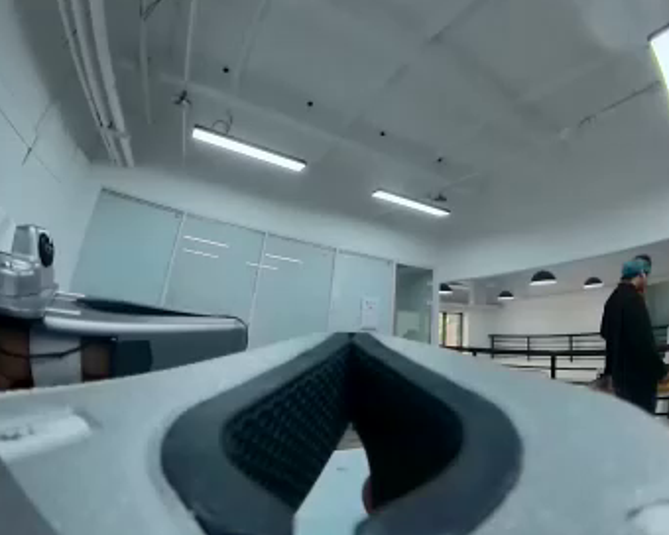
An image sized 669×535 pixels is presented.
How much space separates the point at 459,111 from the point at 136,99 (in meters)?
4.021

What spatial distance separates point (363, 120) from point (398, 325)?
341.0 cm

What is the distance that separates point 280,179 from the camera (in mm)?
4092

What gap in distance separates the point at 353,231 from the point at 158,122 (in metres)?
3.216

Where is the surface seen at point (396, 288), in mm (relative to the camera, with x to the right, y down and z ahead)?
(1060, 376, 5141)

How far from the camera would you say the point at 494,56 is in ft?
6.686

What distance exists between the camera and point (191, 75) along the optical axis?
2.827 metres

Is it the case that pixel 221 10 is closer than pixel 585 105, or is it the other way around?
pixel 221 10

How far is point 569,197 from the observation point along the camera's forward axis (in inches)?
128.58

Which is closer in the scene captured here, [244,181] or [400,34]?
[400,34]

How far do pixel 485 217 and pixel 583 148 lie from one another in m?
1.908

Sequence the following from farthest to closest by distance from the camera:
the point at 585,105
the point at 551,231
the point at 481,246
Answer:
the point at 481,246 > the point at 551,231 > the point at 585,105

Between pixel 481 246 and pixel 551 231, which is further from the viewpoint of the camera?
pixel 481 246

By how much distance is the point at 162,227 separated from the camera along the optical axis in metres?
3.363

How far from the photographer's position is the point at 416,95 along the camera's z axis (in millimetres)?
2749

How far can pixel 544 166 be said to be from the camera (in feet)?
11.705

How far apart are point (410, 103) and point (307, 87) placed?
118.6cm

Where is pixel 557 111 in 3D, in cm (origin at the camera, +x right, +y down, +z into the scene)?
(257.9, -164.8, 251.8)

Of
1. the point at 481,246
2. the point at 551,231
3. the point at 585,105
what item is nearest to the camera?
the point at 585,105

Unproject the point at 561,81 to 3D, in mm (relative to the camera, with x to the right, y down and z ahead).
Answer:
(2335, -1753, 2102)

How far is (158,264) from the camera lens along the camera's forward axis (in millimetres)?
3325

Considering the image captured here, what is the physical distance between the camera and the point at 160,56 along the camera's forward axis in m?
2.492

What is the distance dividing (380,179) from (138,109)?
12.145 feet
